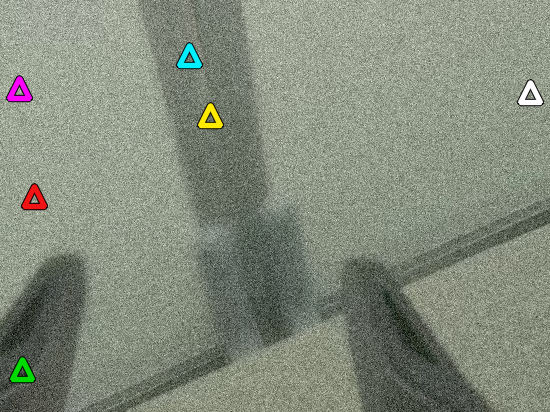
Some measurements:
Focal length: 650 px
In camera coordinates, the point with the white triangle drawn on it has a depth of 27 inches.
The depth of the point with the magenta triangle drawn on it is 18 inches.
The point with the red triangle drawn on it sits 20 inches from the camera.
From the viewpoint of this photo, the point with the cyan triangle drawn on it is 20 inches away.
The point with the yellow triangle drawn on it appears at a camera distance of 22 inches.
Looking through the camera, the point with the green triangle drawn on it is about 3 inches away.
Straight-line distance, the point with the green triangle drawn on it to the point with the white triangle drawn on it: 27 inches.
